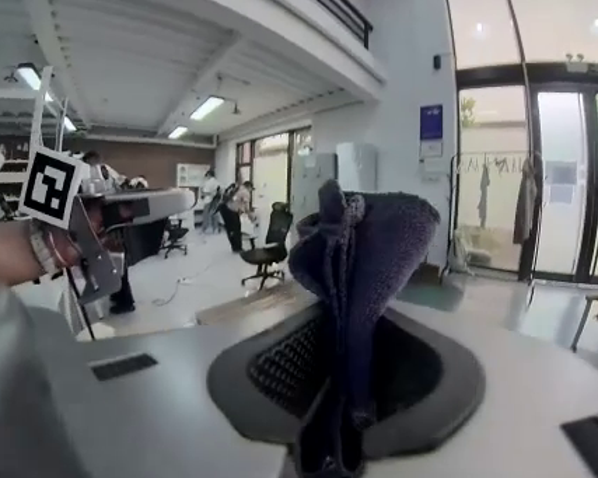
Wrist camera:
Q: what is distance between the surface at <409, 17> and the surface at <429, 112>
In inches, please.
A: around 60.4 inches
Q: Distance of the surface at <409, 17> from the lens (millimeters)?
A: around 1640 millimeters
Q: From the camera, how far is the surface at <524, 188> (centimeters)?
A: around 121.8 centimeters
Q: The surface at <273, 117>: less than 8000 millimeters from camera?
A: yep
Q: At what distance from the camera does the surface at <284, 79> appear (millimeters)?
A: around 2447 millimeters
